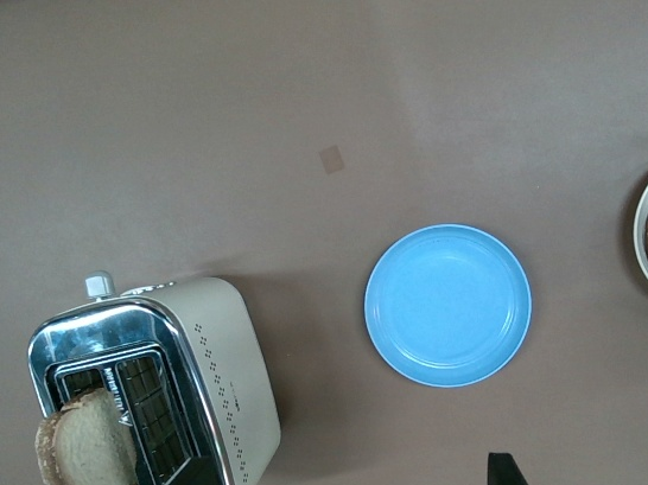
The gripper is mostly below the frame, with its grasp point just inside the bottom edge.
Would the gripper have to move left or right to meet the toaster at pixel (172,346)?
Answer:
left
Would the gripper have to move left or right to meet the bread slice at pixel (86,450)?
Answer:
left
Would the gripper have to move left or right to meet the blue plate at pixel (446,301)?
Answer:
right
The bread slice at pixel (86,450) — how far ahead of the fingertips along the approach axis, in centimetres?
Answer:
roughly 22.6cm
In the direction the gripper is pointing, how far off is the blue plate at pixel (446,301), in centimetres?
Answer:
roughly 40.1cm
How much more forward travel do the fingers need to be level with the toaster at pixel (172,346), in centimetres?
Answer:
roughly 24.0cm
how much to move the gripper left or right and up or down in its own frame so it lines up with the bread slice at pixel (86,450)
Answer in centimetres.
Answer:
left 25.0cm, then down 9.8cm
